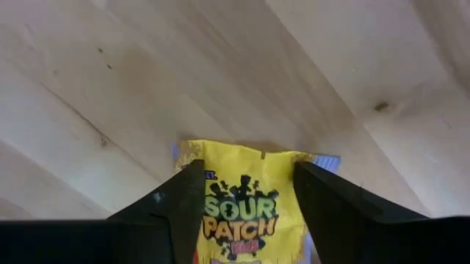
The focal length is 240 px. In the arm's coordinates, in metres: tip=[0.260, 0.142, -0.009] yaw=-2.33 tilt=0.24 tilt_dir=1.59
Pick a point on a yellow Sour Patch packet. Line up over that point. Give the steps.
Yellow Sour Patch packet: pixel (253, 232)
Where the gripper would land: (257, 172)
Offset right in the picture ~ 0.001 m
Offset up in the picture ~ -0.026 m
Picture right, in the arm's axes = (cos(yaw), sin(yaw)) = (cos(-2.33), sin(-2.33)) = (-0.688, -0.725)
Picture up, in the arm's axes = (-sin(yaw), cos(yaw)) = (0.725, -0.688)
Move = offset right * picture right + offset up * picture up = 0.001 * (-0.688, -0.725) + (-0.026) * (0.725, -0.688) = (-0.020, 0.017) m
New position = tip + move = (0.260, 0.142) + (-0.020, 0.017) = (0.240, 0.159) m
Length of the move = sqrt((-0.020)**2 + 0.017**2) = 0.026 m
Lined up before the move (within 0.02 m)? 0.026 >= 0.02, so no
